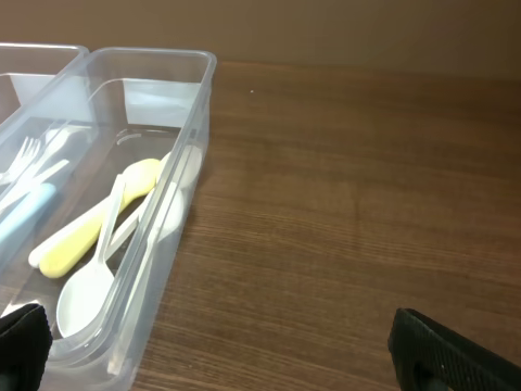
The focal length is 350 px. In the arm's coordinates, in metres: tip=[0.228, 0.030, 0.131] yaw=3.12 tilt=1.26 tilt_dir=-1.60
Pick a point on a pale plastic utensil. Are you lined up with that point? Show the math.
Pale plastic utensil: at (86, 288)
Spot straight below the gripper: below the image
Gap right in the image ≈ -0.096 m
Gap up in the image ≈ 0.094 m
Image right, in the arm's axes = (cos(yaw), sin(yaw)) = (cos(3.12), sin(3.12)) = (-1.000, 0.022)
Image up, in the arm's axes = (-sin(yaw), cos(yaw)) = (-0.022, -1.000)
Move = gap right · image right + gap up · image up = -0.096 · (-1.000, 0.022) + 0.094 · (-0.022, -1.000) = (0.094, -0.096) m
Target = tip + move = (0.228, 0.030) + (0.094, -0.096) = (0.322, -0.066) m
Distance to move = √(0.094² + (-0.096)²) = 0.134 m
Lined up (within 0.02 m)? 0.134 ≥ 0.02, so no
